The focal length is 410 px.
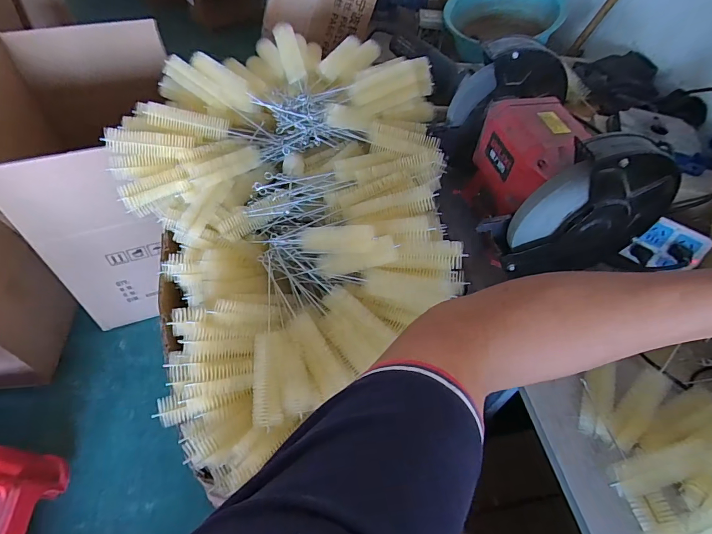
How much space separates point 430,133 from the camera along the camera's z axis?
0.67 m

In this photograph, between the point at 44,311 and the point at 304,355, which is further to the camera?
the point at 44,311

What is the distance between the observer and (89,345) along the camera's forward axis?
1218 millimetres

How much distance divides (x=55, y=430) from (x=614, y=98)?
1.58 m

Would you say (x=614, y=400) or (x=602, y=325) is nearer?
(x=602, y=325)

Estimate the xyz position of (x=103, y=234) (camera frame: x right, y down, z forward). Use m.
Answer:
(-0.629, -0.081, 1.009)

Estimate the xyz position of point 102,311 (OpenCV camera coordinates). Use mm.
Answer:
(-749, 132, 1196)

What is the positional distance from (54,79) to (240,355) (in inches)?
50.71

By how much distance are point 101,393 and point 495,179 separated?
3.878 ft

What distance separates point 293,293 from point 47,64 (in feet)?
4.03

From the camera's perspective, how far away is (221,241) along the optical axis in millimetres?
609

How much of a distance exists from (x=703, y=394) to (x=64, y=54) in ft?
5.53

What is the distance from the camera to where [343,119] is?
630 millimetres

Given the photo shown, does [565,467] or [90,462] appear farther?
[90,462]

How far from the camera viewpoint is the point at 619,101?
0.84 m

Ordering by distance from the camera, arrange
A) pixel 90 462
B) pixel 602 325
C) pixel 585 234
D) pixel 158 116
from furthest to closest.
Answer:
pixel 90 462 > pixel 158 116 > pixel 585 234 > pixel 602 325

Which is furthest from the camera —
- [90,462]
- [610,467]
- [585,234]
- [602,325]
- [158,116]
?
[90,462]

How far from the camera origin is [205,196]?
60.9 centimetres

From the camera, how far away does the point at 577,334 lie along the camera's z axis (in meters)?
0.27

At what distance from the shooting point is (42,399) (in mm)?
1130

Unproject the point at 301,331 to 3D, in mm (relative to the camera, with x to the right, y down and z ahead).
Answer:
(-70, 82, 515)

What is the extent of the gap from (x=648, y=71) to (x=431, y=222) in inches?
28.62

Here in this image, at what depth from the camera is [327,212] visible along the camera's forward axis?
24.82 inches
